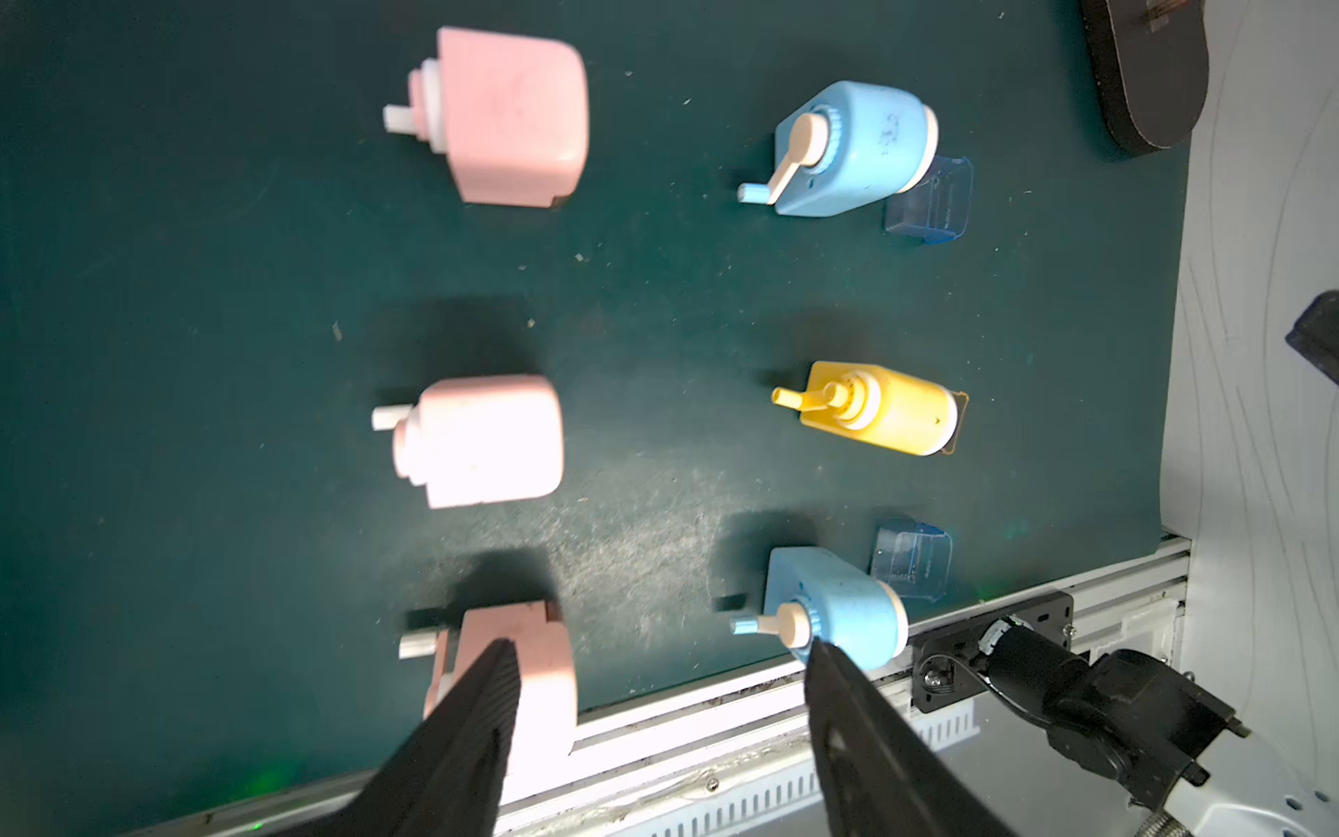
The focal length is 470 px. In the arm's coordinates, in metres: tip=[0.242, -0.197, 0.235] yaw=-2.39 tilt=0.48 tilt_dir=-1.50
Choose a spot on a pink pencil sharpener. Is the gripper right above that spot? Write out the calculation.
Pink pencil sharpener: at (499, 109)
Where the gripper would land: (557, 457)
Error right in the image ≈ -0.028 m
Error up in the image ≈ 0.162 m
Image right, in the arm's axes = (cos(yaw), sin(yaw)) = (cos(-2.39), sin(-2.39)) = (-0.731, -0.683)
Image up, in the arm's axes = (-sin(yaw), cos(yaw)) = (0.683, -0.731)
Move = error right · image right + error up · image up = -0.028 · (-0.731, -0.683) + 0.162 · (0.683, -0.731) = (0.131, -0.099) m
Goal = tip + move = (0.242, -0.197) + (0.131, -0.099) = (0.373, -0.296) m
Distance to move = √(0.131² + (-0.099)²) = 0.164 m
Lined up (within 0.02 m)? 0.164 ≥ 0.02, so no
